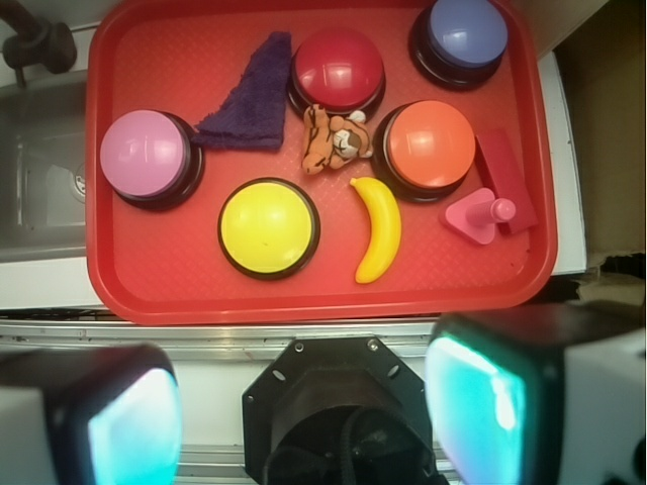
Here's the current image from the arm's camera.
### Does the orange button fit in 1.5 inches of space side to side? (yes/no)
no

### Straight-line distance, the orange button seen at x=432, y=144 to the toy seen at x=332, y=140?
around 3.1 inches

